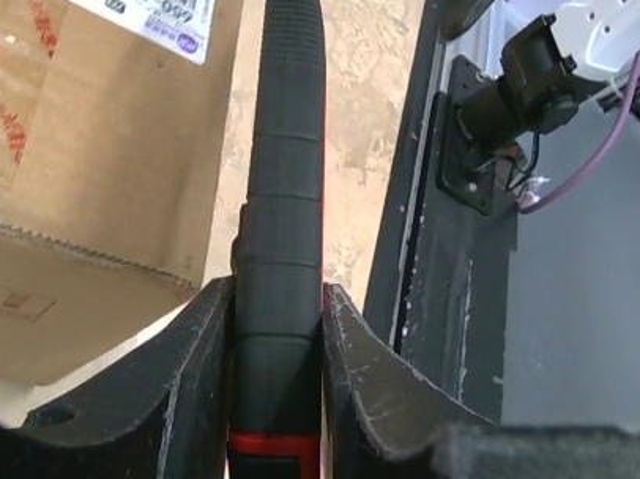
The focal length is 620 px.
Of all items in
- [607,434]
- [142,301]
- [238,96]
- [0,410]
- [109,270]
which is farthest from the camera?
[238,96]

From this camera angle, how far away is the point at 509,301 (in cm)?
58.6

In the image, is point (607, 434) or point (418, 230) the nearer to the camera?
point (607, 434)

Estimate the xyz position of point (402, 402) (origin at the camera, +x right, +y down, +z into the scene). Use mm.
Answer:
(10, 21, 80)

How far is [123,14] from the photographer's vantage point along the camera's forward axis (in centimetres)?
20.1

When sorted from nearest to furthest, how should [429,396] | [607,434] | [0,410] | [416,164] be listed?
[607,434], [429,396], [0,410], [416,164]

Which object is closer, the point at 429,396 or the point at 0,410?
the point at 429,396

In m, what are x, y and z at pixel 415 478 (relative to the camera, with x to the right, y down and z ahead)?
(0.006, 0.015, 0.040)

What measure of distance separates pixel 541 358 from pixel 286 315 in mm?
518

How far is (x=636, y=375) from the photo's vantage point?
2.198ft

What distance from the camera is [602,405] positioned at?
613 millimetres

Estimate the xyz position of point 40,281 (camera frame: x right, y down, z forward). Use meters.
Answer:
(-0.083, 0.012, 0.181)

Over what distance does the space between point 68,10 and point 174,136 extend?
0.169 ft

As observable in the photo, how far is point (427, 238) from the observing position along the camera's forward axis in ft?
1.814

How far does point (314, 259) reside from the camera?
0.410 feet

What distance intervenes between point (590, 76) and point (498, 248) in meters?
0.180

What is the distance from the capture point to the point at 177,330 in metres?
0.109

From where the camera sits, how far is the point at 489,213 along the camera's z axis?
0.611 m

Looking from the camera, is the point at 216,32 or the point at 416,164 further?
the point at 416,164

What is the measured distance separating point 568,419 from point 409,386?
21.62 inches

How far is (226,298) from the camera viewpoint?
0.422ft

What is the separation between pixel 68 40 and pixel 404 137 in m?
0.439

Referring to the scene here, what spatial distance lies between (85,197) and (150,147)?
0.095 feet
